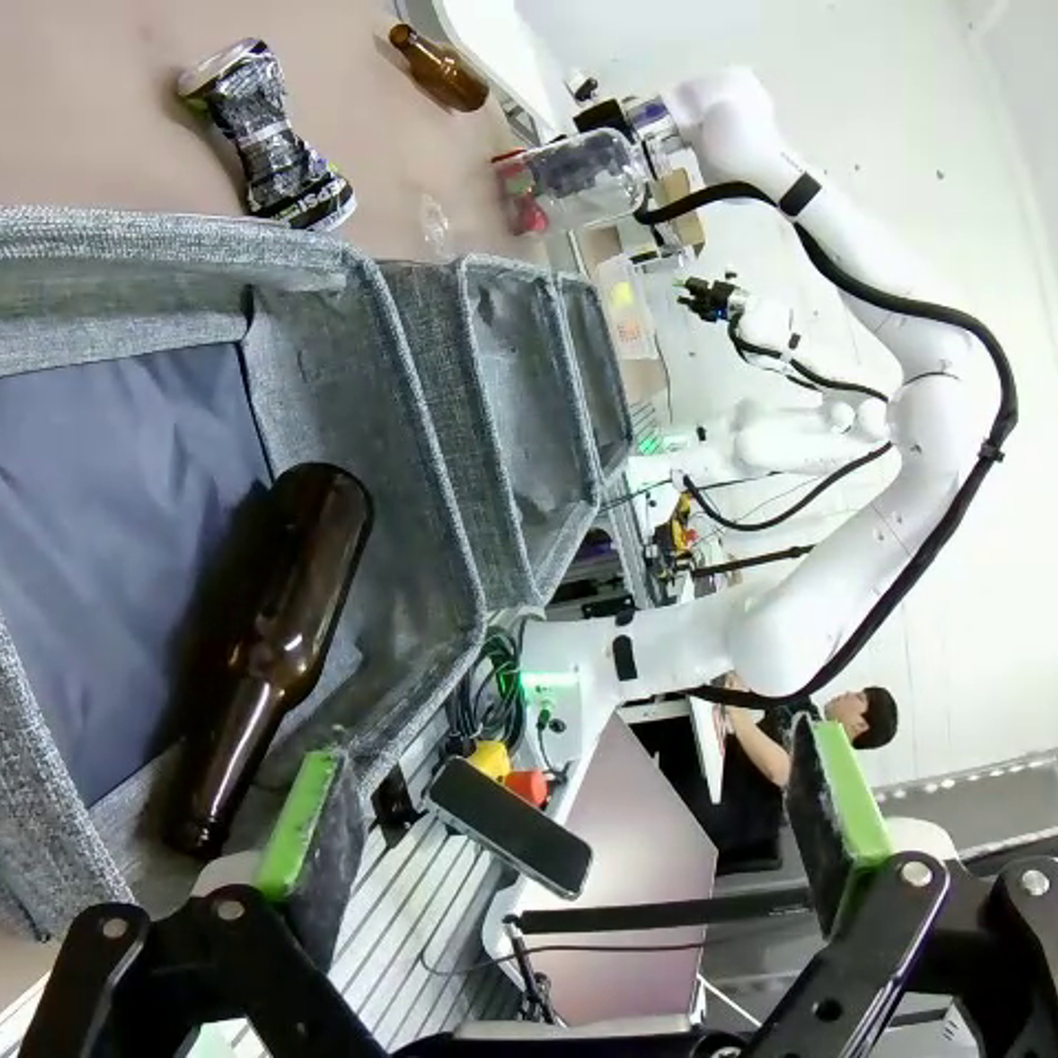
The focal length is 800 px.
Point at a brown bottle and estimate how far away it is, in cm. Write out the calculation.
Position in the image: (250, 684)
Edges: (228, 646), (313, 682)
Size in pixels = √((313 - 228)² + (682 - 646)²) = 92 px
Actual size ≈ 4.0 cm
Depth = focal length · actual size / size in pixels = 800 · 4.0 / 92 = 34.8 cm
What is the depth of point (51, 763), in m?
0.177
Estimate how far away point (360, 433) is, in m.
0.435
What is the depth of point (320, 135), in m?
0.548
